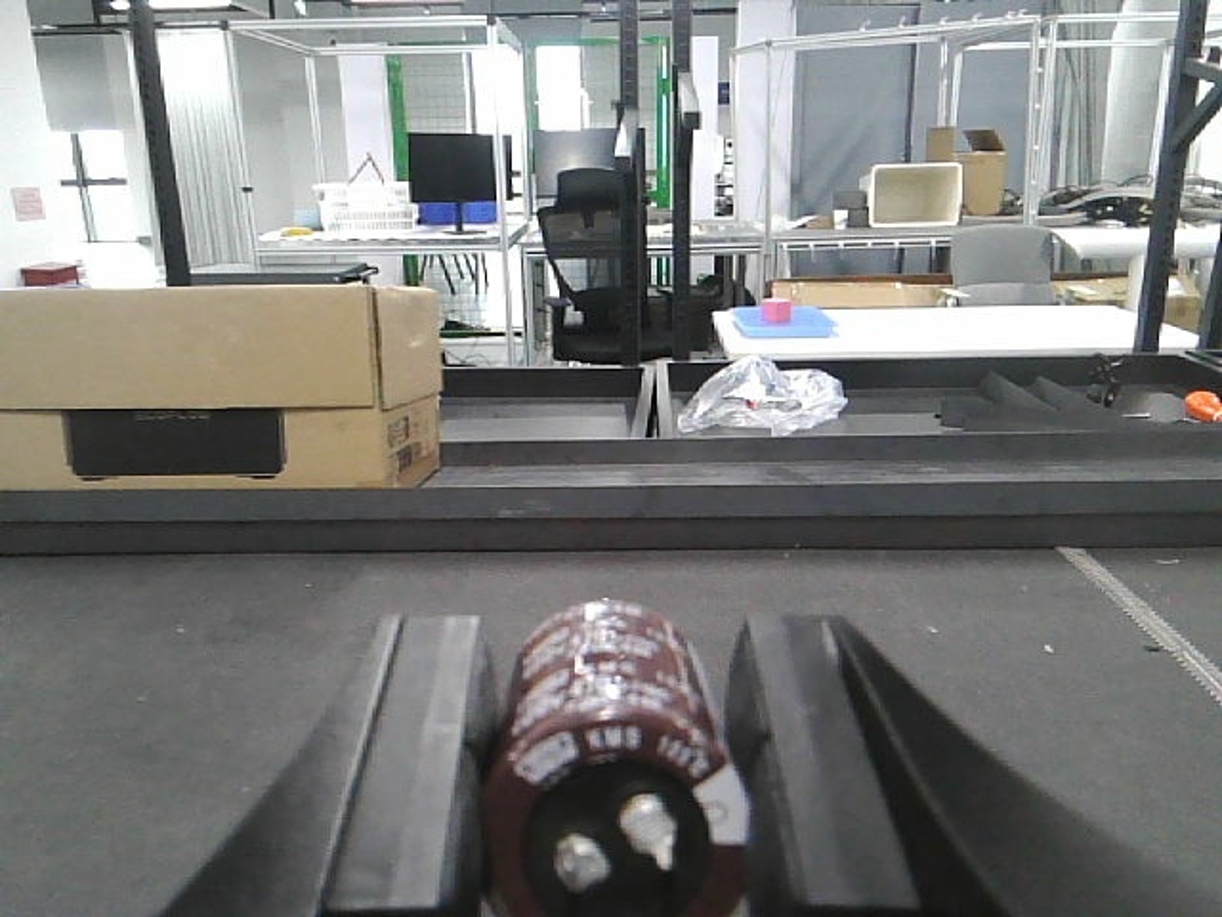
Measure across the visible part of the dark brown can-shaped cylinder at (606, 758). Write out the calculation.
Actual size ≈ 2.4 cm
Edge pixels: (495, 758), (730, 758)
Size in pixels = 730 − 495 = 235 px
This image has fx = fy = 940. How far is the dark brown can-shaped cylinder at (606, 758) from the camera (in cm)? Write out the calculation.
Distance = focal length × actual size ÷ size in pixels = 940 × 2.4 ÷ 235 = 9.6 cm
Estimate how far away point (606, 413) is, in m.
1.687
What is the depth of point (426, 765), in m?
0.085
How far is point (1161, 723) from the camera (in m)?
0.697
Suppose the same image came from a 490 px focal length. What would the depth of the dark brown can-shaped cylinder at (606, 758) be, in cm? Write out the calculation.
Distance = focal length × actual size ÷ size in pixels = 490 × 2.4 ÷ 235 = 5.0 cm
